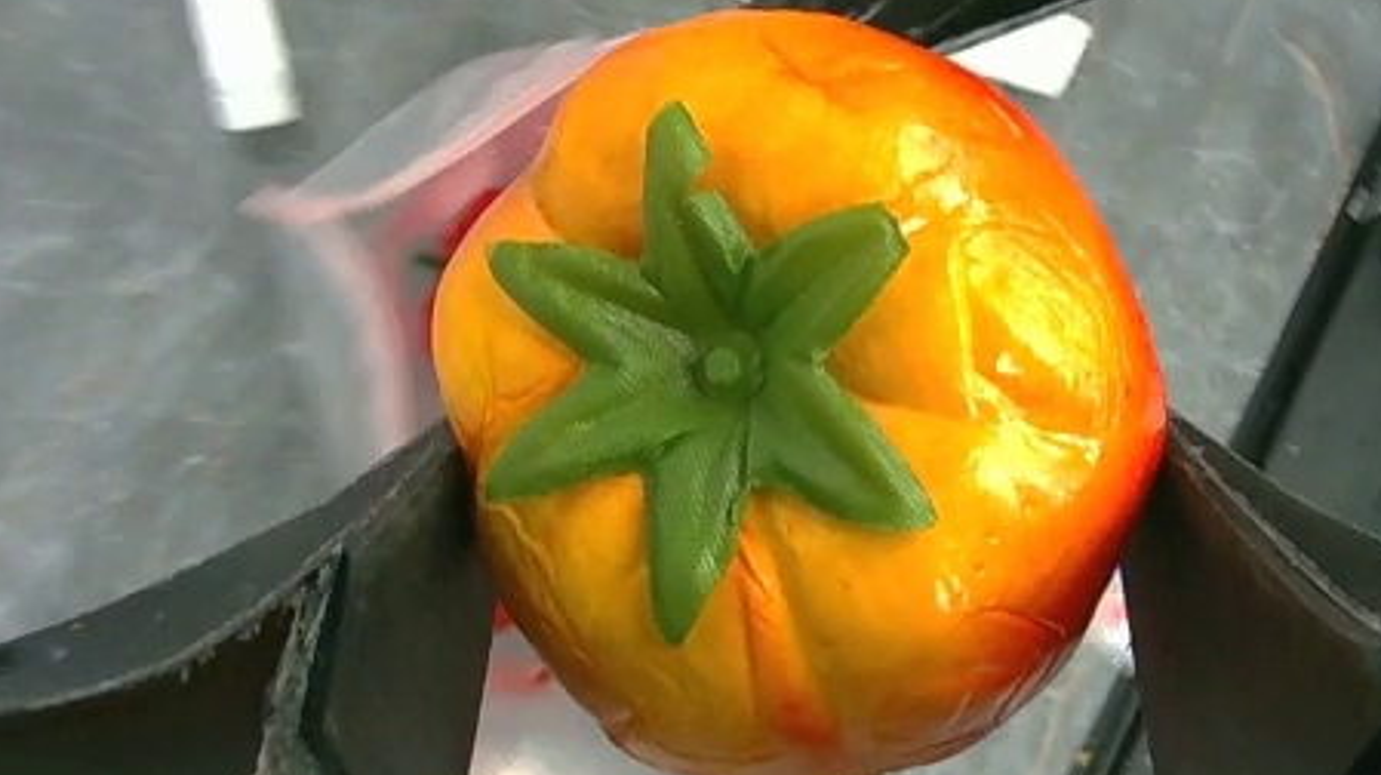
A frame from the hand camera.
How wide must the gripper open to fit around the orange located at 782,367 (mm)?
66mm
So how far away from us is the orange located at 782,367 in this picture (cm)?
10.7cm
